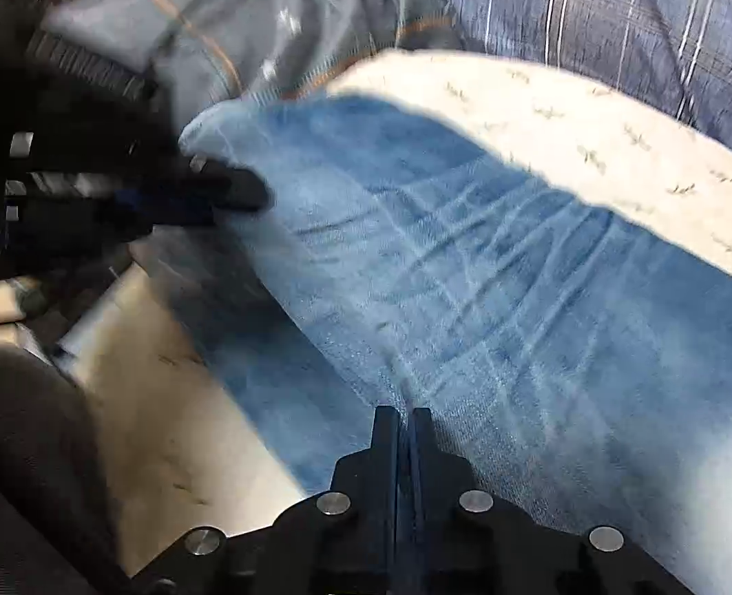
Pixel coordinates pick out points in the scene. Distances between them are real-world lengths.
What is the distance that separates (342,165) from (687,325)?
181mm

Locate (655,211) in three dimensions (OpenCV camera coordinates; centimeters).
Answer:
(17.6, -5.5, 21.1)

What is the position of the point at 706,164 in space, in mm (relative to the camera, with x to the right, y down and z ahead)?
(255, -104, 231)

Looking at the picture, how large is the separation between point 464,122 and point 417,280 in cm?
17.0

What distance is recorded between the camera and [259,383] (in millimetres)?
169

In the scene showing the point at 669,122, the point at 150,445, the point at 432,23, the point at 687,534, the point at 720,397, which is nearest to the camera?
the point at 687,534

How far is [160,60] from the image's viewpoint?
0.30 m

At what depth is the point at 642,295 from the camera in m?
0.15

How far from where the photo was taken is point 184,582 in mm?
55

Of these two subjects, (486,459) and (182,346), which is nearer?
(486,459)

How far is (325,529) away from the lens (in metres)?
0.07

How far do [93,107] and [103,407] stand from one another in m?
0.14

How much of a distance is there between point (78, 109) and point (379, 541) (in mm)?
128

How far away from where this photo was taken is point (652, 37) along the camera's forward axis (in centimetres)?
27.9

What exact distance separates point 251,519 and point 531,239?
0.539 ft

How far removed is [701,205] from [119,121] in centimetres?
31.4

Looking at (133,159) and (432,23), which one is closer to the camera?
(133,159)

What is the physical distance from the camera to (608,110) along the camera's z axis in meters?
0.27

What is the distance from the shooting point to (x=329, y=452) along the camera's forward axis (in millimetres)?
147

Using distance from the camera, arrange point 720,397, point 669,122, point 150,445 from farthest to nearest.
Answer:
point 669,122, point 150,445, point 720,397

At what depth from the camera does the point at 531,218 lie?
0.607 ft

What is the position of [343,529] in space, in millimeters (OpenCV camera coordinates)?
(-5, 45, 73)

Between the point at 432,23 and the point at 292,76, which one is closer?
the point at 292,76
